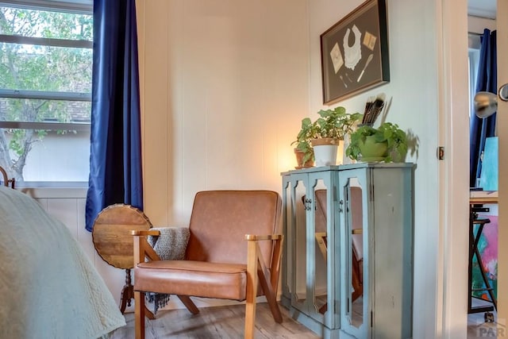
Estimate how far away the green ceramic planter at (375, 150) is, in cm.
190.7
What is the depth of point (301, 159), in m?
2.63
